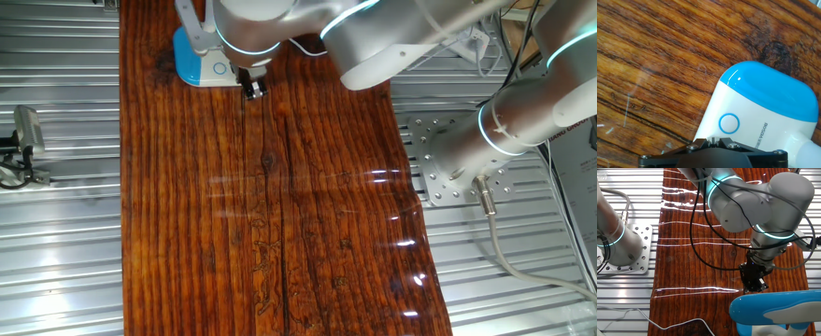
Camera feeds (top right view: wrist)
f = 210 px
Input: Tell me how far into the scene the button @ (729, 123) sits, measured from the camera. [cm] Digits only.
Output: 26.0
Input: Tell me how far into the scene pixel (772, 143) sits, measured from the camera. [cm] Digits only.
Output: 27.0
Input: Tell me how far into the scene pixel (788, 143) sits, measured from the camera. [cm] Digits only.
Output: 27.1
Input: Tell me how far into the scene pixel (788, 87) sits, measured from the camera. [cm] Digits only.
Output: 27.8
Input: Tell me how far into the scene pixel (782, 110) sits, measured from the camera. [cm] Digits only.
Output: 27.2
